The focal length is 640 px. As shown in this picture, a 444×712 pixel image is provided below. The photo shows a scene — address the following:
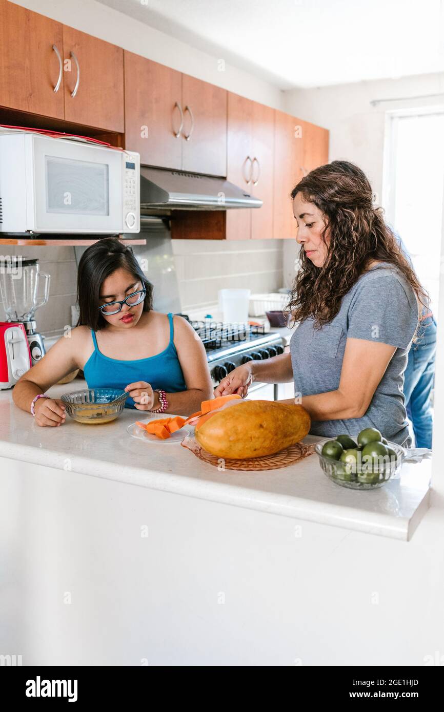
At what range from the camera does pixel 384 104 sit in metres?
4.50

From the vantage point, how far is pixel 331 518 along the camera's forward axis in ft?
3.73

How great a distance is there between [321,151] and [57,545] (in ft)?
12.4

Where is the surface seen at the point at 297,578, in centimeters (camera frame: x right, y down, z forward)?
(16, 47, 134)

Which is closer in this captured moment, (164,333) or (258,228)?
(164,333)

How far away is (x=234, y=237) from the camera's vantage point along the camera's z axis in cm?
364

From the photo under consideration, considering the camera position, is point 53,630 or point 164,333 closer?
point 53,630

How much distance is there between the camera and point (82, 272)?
1.90m

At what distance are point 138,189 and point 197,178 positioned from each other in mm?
668

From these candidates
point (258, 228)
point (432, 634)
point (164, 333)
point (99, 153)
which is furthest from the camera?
point (258, 228)

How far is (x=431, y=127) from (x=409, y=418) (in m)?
2.22

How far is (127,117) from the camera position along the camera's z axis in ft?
8.73

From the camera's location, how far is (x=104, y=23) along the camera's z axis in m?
3.05

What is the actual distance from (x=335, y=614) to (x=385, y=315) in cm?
65

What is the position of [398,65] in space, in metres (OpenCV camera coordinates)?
(1.13, -1.86, 4.08)

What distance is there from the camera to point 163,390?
2.05 metres

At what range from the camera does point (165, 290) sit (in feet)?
11.9

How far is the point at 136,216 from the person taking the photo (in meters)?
2.64

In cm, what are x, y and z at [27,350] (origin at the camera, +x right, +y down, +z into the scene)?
(-71, -2, 233)

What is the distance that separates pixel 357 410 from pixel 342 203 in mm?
489

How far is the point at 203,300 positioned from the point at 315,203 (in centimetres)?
261

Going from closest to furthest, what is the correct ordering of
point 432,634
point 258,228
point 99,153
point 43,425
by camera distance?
point 432,634, point 43,425, point 99,153, point 258,228
